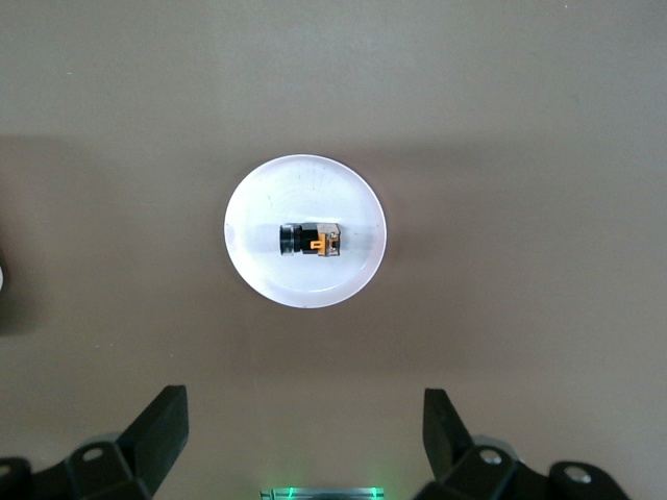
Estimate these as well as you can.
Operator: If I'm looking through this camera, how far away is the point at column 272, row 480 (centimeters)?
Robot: approximately 63.2cm
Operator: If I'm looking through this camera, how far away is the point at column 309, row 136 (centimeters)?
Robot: approximately 43.9cm
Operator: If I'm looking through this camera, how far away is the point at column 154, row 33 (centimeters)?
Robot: approximately 40.7cm
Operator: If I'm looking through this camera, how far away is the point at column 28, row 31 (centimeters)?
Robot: approximately 41.0cm
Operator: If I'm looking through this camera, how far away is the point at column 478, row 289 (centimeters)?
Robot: approximately 49.8cm
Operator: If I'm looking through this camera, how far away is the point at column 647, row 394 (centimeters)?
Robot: approximately 54.5cm
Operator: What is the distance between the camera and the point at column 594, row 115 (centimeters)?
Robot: approximately 42.0cm
